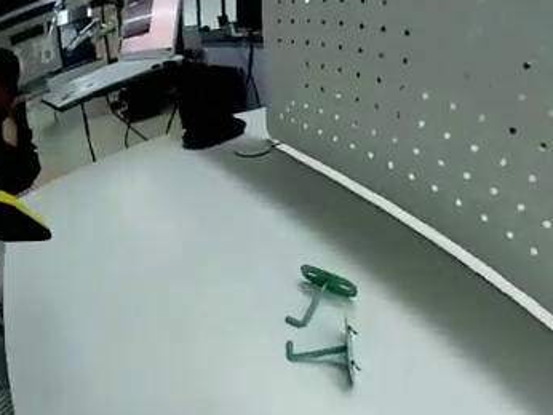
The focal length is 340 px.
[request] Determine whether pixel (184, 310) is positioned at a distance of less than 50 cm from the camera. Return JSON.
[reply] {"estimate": true}
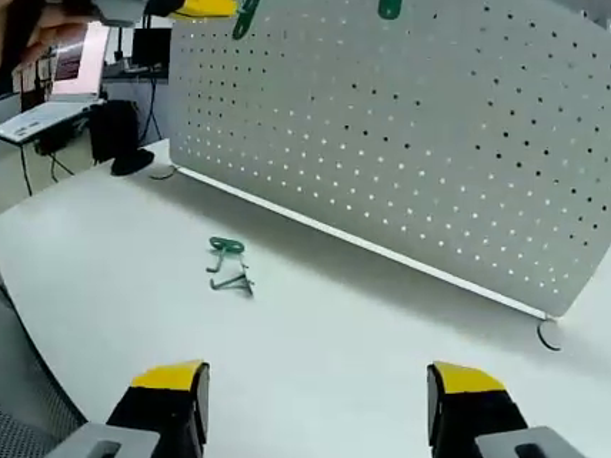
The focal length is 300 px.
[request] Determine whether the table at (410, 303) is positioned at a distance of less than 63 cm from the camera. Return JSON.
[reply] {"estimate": true}
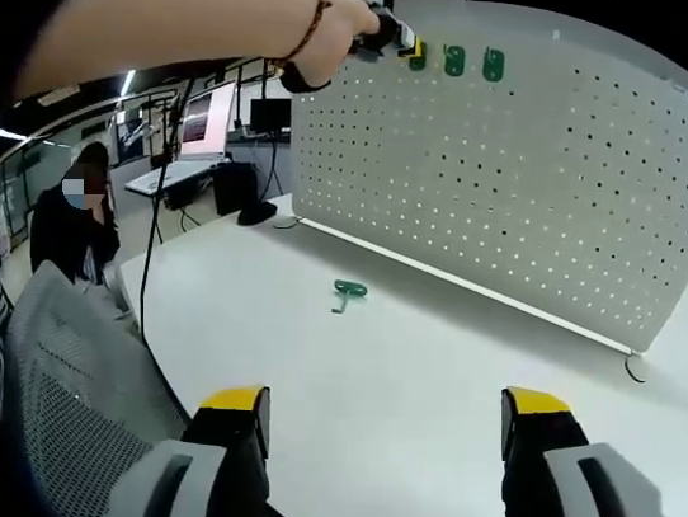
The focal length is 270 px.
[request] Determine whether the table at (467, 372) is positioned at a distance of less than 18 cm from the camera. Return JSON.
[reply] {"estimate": false}
